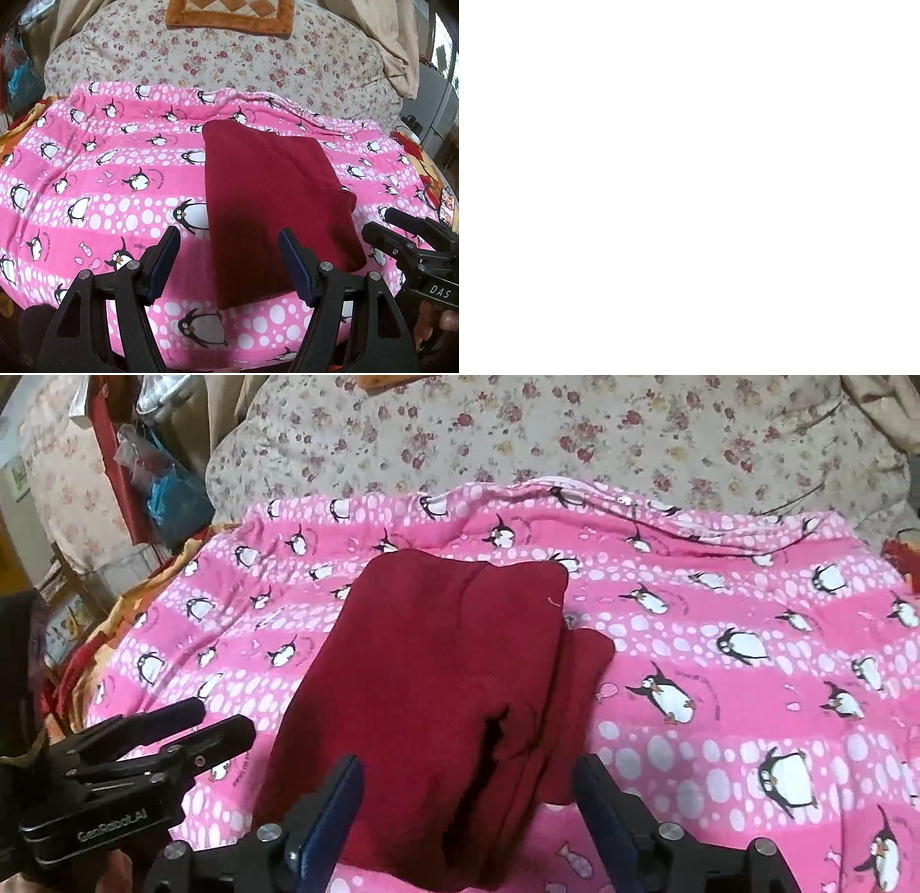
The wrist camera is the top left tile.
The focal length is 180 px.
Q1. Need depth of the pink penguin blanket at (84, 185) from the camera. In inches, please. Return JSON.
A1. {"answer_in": 9.6}

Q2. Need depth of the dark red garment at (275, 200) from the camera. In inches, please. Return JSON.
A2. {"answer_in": 7.9}

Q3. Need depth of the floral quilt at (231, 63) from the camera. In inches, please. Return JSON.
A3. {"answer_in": 17.4}

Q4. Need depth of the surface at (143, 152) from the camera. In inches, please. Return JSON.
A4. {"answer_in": 13.1}

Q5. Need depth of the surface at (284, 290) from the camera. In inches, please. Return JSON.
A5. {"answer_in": 5.7}

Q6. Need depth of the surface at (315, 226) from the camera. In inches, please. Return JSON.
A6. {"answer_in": 7.2}

